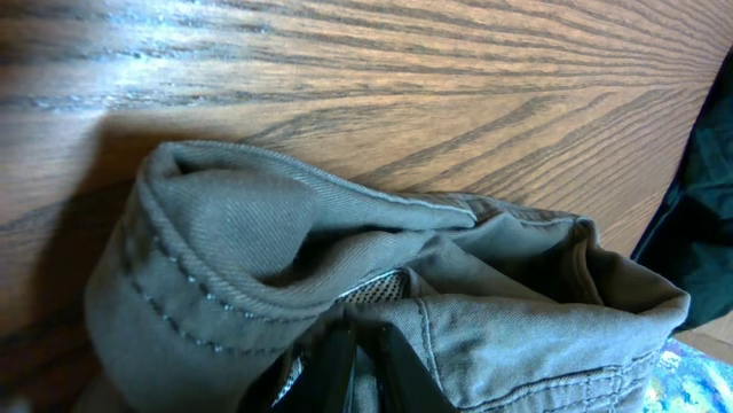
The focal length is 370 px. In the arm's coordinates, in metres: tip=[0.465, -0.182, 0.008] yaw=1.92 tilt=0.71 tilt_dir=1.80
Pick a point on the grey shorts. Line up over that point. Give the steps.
Grey shorts: at (229, 240)
Spot straight below the gripper: (322, 298)
Offset right in the picture ≈ -0.028 m
Offset up in the picture ≈ 0.043 m
Picture right, in the arm's axes = (cos(yaw), sin(yaw)) = (cos(1.92), sin(1.92)) = (-0.342, 0.940)
Picture up, in the arm's axes = (-sin(yaw), cos(yaw)) = (-0.940, -0.342)
Move = offset right × picture right + offset up × picture up = -0.028 × (-0.342, 0.940) + 0.043 × (-0.940, -0.342) = (-0.031, -0.041) m
New position = tip + move = (0.465, -0.182) + (-0.031, -0.041) = (0.434, -0.223) m
Distance to move = √((-0.031)² + (-0.041)²) = 0.051 m
Lined up before the move (within 0.02 m)? 0.051 ≥ 0.02, so no
